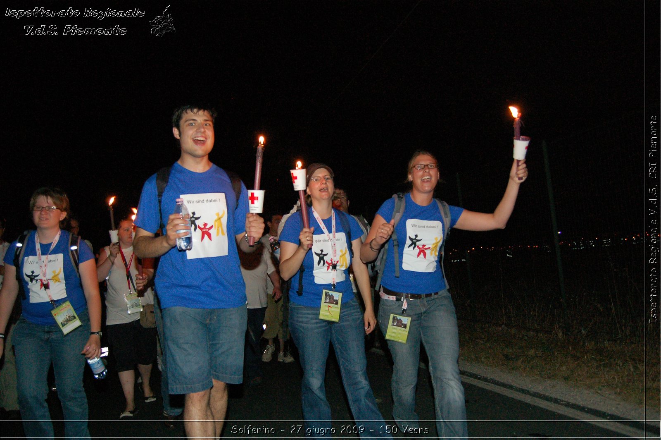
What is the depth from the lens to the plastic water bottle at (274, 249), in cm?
520.3
